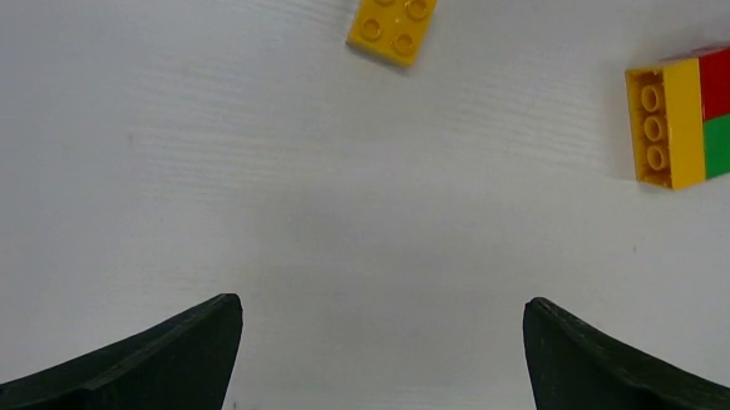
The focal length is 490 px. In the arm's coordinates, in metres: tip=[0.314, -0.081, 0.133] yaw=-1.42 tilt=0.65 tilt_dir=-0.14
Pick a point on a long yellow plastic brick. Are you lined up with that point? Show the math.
Long yellow plastic brick: pixel (665, 95)
Where the gripper would land if it went straight down: (339, 225)
Error right in the image: about 0.157 m
Error up in the image: about 0.066 m
Image right, in the arm's axes = (cos(yaw), sin(yaw)) = (cos(-1.42), sin(-1.42)) = (0.150, -0.989)
Image up, in the arm's axes = (-sin(yaw), cos(yaw)) = (0.989, 0.150)
Move = error right * image right + error up * image up = 0.157 * (0.150, -0.989) + 0.066 * (0.989, 0.150) = (0.089, -0.145) m
New position = tip + move = (0.314, -0.081) + (0.089, -0.145) = (0.403, -0.226) m
Distance to move = sqrt(0.089^2 + (-0.145)^2) = 0.170 m
Lined up (within 0.02 m)? 0.170 >= 0.02, so no
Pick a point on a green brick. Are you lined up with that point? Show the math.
Green brick: pixel (720, 129)
Where the gripper would land if it went straight down: (339, 225)
Error right in the image: about 0.191 m
Error up in the image: about 0.050 m
Image right, in the arm's axes = (cos(yaw), sin(yaw)) = (cos(-1.42), sin(-1.42)) = (0.150, -0.989)
Image up, in the arm's axes = (-sin(yaw), cos(yaw)) = (0.989, 0.150)
Move = error right * image right + error up * image up = 0.191 * (0.150, -0.989) + 0.050 * (0.989, 0.150) = (0.078, -0.181) m
New position = tip + move = (0.314, -0.081) + (0.078, -0.181) = (0.392, -0.262) m
Distance to move = sqrt(0.078^2 + (-0.181)^2) = 0.197 m
Lined up (within 0.02 m)? 0.197 >= 0.02, so no
